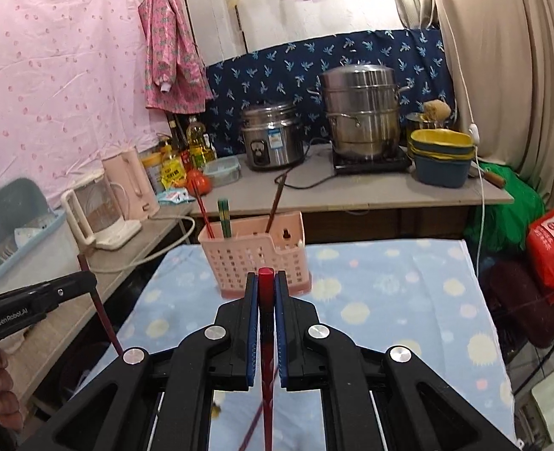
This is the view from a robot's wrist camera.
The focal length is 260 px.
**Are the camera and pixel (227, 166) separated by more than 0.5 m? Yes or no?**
Yes.

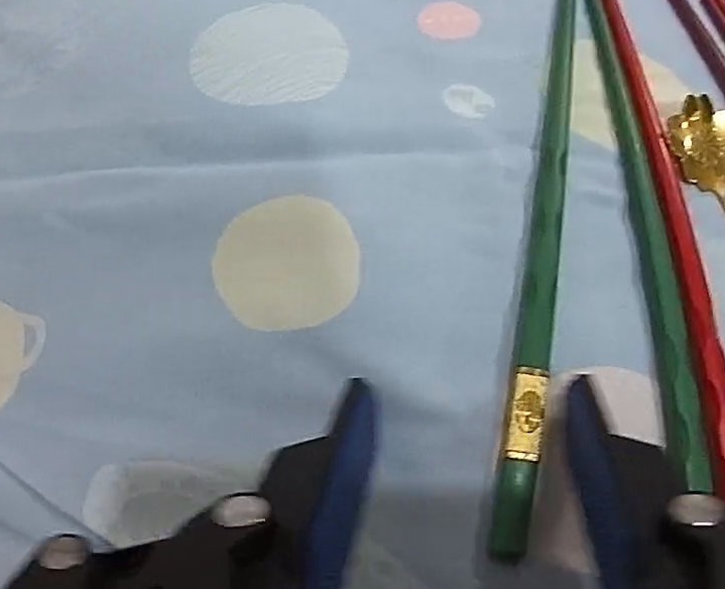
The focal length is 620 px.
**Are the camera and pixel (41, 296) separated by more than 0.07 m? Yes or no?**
Yes.

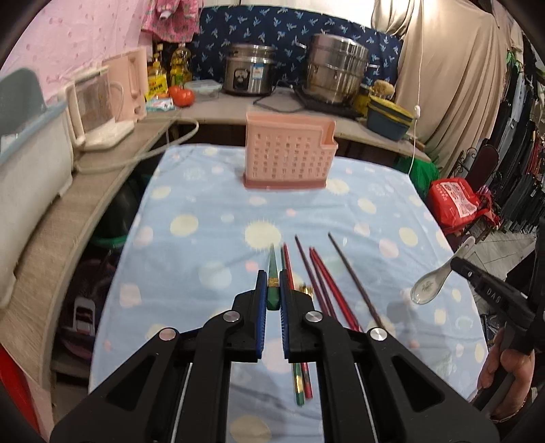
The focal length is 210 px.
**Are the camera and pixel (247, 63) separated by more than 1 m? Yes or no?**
No.

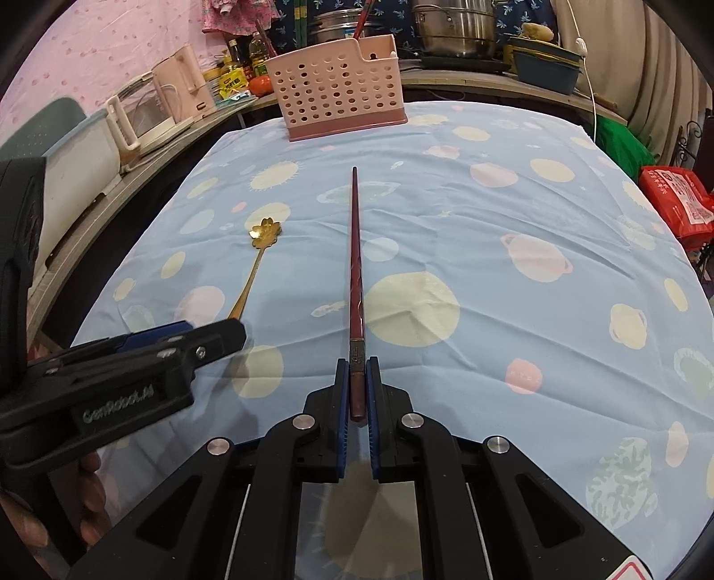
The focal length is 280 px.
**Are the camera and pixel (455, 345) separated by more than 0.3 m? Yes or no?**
No.

